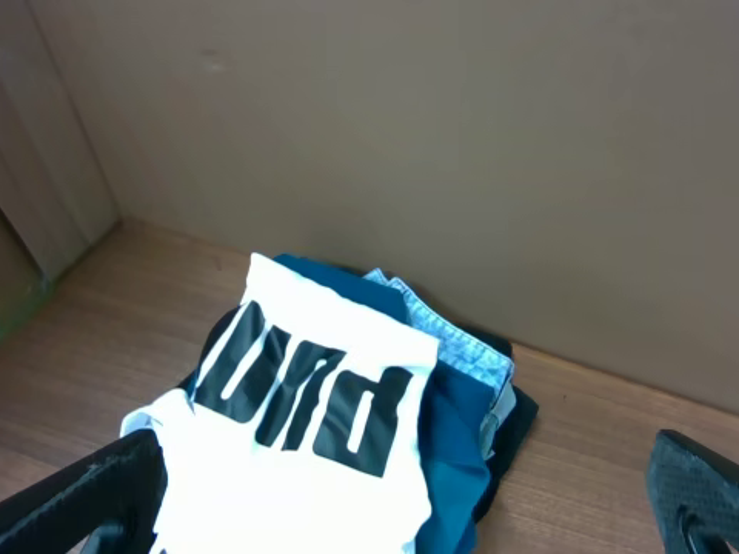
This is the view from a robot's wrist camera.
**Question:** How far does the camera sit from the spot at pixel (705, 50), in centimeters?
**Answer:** 28 centimeters.

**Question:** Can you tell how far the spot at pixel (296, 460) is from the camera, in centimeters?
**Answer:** 33 centimeters.

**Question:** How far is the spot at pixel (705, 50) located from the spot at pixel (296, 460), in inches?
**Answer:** 14 inches.

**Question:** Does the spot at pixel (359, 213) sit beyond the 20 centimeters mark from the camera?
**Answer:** Yes.

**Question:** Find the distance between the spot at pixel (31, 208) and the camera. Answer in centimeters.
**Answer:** 54 centimeters.

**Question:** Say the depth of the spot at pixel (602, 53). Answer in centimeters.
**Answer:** 30 centimeters.

